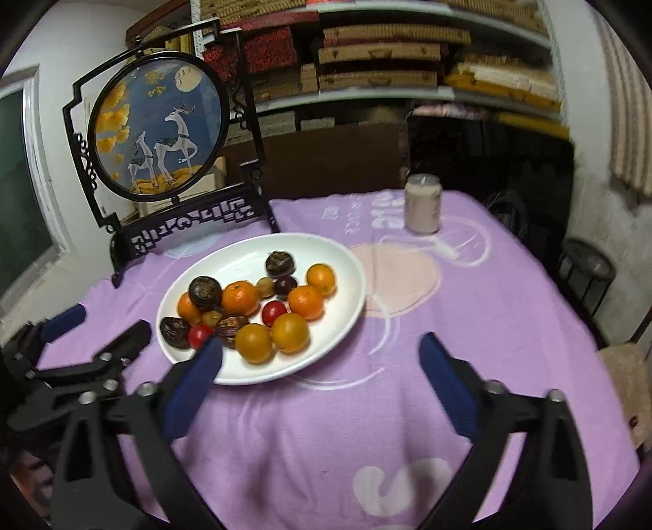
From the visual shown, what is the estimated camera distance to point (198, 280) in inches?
10.25

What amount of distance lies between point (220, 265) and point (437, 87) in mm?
1140

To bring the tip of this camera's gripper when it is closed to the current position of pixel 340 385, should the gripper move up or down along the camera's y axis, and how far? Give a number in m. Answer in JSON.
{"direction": "down", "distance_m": 0.069}

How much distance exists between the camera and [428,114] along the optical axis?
2.669 ft

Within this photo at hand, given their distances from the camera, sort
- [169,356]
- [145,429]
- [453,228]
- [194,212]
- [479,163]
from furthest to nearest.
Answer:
[479,163] → [194,212] → [453,228] → [169,356] → [145,429]

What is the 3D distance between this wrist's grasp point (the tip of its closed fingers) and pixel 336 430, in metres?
0.103

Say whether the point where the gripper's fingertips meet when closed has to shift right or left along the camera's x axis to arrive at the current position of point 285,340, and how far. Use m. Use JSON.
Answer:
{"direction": "left", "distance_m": 0.035}

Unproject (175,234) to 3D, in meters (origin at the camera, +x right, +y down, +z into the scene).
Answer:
(-0.325, -0.071, 0.483)

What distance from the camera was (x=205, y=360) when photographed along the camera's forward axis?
91 mm

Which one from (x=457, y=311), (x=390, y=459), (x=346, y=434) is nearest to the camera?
(x=390, y=459)

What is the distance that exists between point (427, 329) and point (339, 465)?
158mm

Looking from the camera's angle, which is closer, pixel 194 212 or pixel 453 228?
pixel 453 228

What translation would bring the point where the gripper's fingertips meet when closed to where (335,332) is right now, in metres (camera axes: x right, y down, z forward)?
(0.011, 0.027, 0.107)

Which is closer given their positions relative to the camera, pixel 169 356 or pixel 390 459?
pixel 390 459

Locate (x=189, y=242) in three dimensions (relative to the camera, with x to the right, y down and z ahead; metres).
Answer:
(-0.300, -0.053, 0.507)

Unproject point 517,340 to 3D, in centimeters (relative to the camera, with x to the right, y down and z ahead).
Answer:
(20.1, 7.6, 19.3)

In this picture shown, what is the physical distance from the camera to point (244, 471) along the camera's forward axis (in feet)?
0.461

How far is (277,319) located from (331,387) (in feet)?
0.266

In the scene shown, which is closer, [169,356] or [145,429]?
[145,429]

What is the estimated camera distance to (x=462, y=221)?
41.2 cm

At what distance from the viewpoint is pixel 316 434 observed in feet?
0.552

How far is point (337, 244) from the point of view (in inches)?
13.34

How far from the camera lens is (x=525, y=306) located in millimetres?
222

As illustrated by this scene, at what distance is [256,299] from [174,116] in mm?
384

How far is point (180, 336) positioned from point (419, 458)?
252 millimetres

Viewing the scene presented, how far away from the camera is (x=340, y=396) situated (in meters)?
0.196

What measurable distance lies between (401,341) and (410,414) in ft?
0.258
